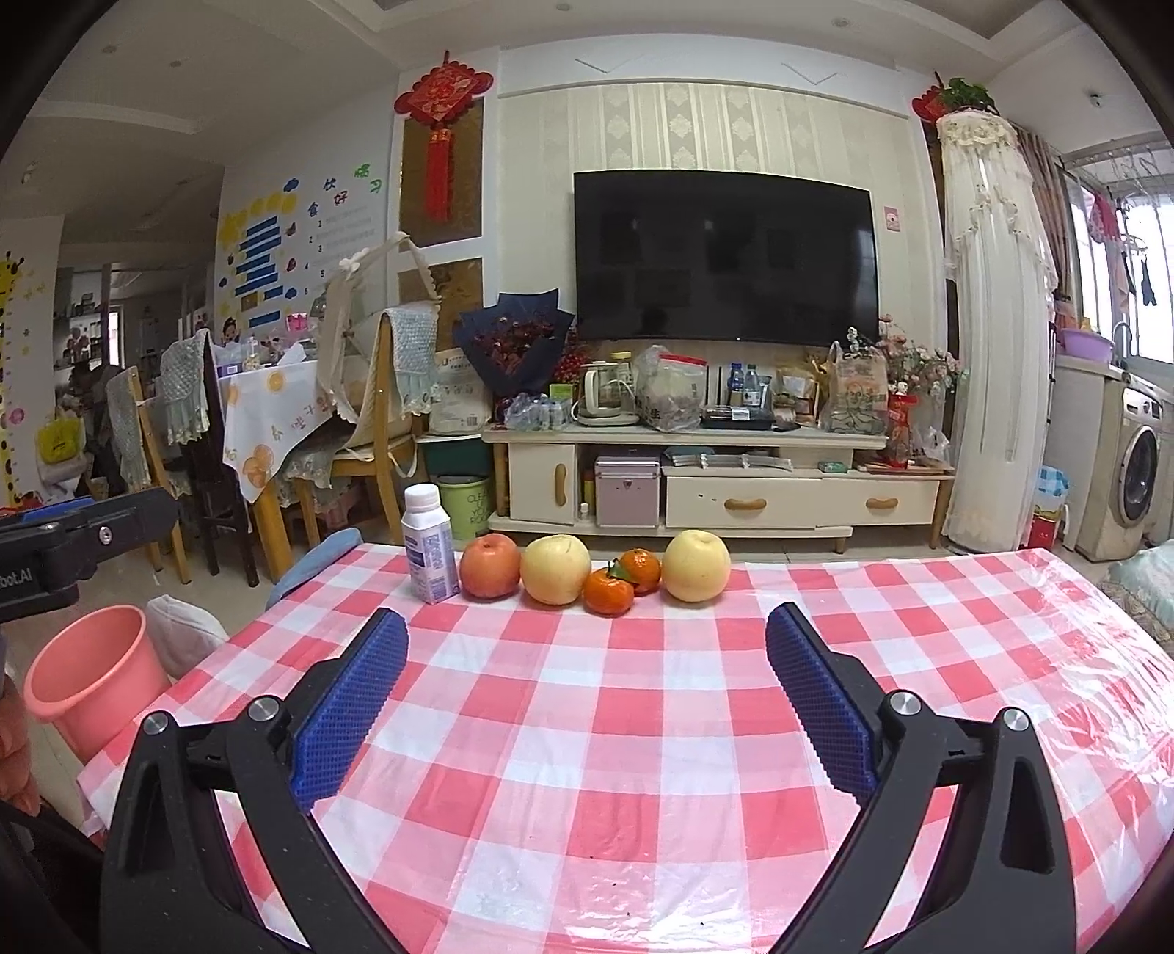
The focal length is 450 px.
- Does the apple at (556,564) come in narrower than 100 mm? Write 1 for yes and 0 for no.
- 1
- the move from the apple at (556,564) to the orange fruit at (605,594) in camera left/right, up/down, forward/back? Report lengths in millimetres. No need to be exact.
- Right: 52 mm / down: 31 mm / back: 9 mm
